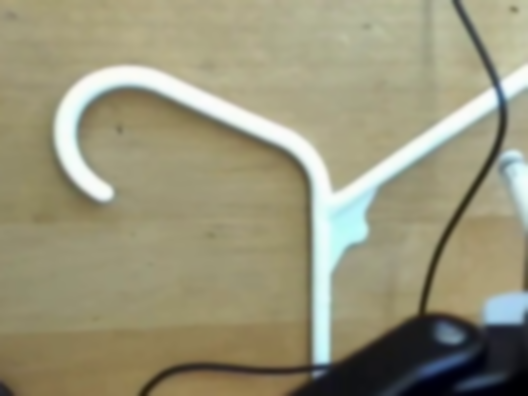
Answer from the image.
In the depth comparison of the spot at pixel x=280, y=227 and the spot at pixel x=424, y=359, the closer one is the spot at pixel x=424, y=359.
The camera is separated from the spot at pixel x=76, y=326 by three hundred sixty-three millimetres.
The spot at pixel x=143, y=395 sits three hundred seventy millimetres from the camera.
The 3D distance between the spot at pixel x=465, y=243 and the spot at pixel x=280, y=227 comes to seventy-nine millimetres.
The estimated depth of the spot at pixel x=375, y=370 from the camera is one hundred ten millimetres.
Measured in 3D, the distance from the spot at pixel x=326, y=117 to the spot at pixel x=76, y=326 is one hundred forty-three millimetres.
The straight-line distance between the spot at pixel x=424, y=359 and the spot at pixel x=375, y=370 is seven millimetres.
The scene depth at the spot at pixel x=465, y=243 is three hundred thirty-two millimetres.
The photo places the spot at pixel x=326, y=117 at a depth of three hundred nineteen millimetres.
